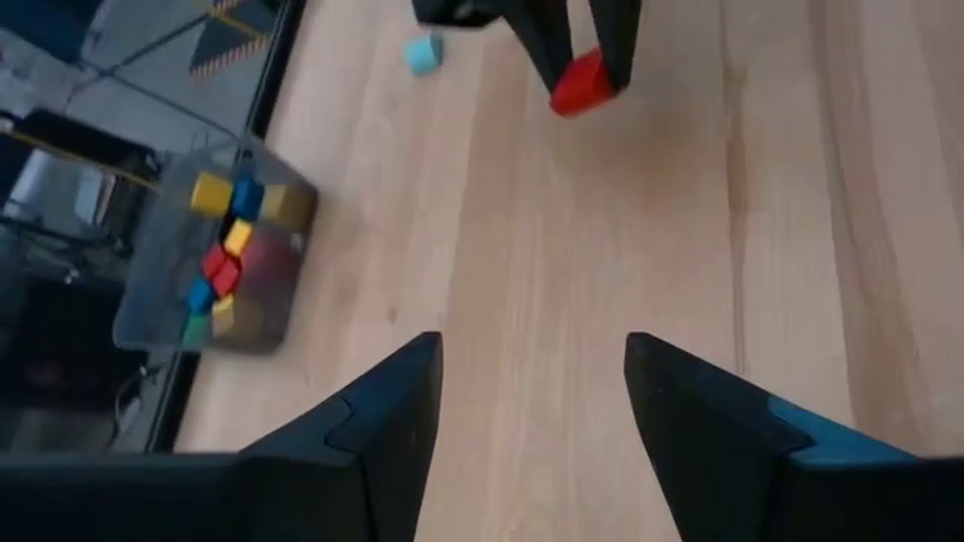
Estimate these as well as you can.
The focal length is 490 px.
- If the red block located at column 583, row 89 were pushed straight toward the small solid blue block located at column 424, row 50, which way would it move from the camera's view, left or right?
= left
- If I exchange the positions of the small solid blue block located at column 424, row 50 and the red block located at column 583, row 89, which way does the small solid blue block located at column 424, row 50 travel in this photo, left or right?
= right
- If the two were slid sideways, each keeping its distance from the camera, until they overlapped in the picture, which of the small solid blue block located at column 424, row 50 or the red block located at column 583, row 89 would be partly hidden?
= the small solid blue block
